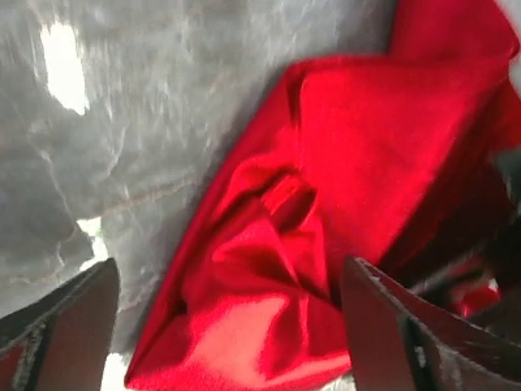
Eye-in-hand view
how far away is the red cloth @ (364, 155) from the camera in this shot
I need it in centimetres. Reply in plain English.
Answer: 19.3 cm from the camera.
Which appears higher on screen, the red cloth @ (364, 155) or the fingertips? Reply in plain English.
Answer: In the image, the red cloth @ (364, 155) appears higher than the fingertips.
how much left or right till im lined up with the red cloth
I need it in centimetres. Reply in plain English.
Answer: About 5.1 cm right.
